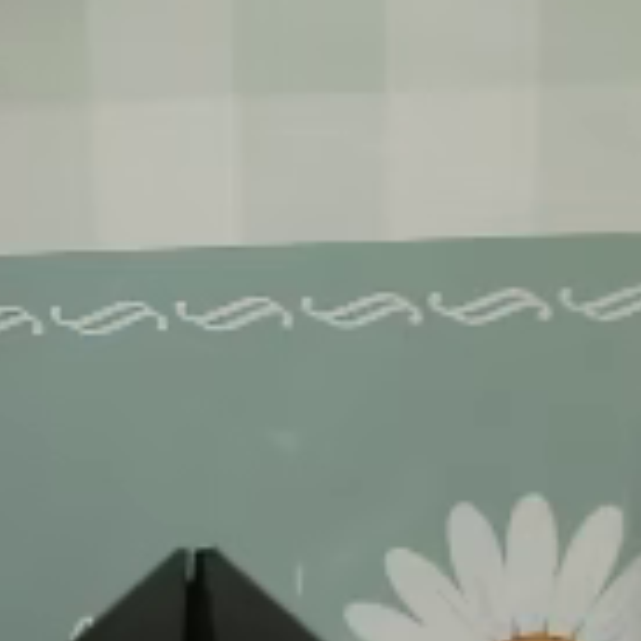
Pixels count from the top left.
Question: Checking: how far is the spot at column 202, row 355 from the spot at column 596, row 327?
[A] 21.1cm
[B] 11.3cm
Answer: [B]

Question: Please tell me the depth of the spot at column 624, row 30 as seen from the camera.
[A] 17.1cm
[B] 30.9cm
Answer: [B]

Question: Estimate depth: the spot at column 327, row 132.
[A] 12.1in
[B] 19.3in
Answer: [A]

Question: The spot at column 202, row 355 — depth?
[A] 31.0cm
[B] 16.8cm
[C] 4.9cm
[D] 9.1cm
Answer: [A]

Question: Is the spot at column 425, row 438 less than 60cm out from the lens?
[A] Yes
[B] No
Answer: [A]

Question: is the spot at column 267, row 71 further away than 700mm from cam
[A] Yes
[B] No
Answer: [B]

